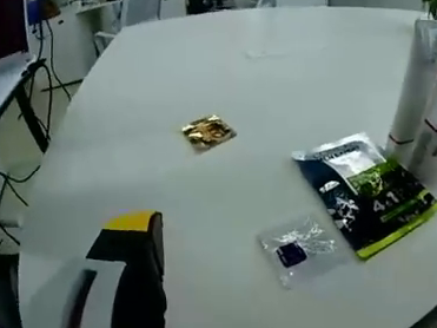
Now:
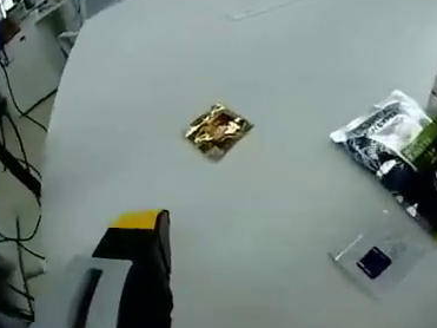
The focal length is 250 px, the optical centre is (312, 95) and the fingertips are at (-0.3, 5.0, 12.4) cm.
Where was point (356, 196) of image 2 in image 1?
[297, 203]
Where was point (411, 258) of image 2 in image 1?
[330, 262]
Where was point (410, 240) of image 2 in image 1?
[334, 246]
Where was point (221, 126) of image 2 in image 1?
[211, 130]
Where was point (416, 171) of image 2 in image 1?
[356, 195]
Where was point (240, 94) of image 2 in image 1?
[234, 112]
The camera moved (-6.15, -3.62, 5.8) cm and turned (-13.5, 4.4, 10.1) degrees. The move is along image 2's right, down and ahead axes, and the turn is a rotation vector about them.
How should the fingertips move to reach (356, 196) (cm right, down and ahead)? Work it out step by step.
Same point in image 1: (297, 203)
Lens distortion: small
Corrected for the turn = (297, 203) rotated by (13.5, -4.4, -10.1) degrees = (292, 142)
Parallax in x = 292 - 356 = -64 px
Pixels from centre = 292 - 312 = -20 px
Depth = (focal length * move right - pixels from centre * move ahead) / parallax = (250 * (-6.15) - (-20) * 5.8) / (-64) = (-1537.5 - (-116)) / (-64) = -1421.5 / (-64) = 22.2 cm
Right of the camera: about 4.2 cm
Down from the camera: about 9.6 cm
Offset = (right, down, depth) - fingertips = (4.2, 9.6, 22.2) - (-0.3, 5.0, 12.4) = (4.5, 4.6, 9.8) cm
Would closing now pinch that exact spot? no
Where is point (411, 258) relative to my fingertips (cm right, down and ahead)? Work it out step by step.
Same point in image 1: (330, 262)
Lens distortion: too large to triangulate
Estimated depth: about 16.5 cm
Right of the camera: about 8.4 cm
Down from the camera: about 13.7 cm
Offset = (right, down, depth) - fingertips = (8.4, 13.7, 16.5) - (-0.3, 5.0, 12.4) = (8.7, 8.7, 4.1) cm
Would closing now pinch that exact spot? no
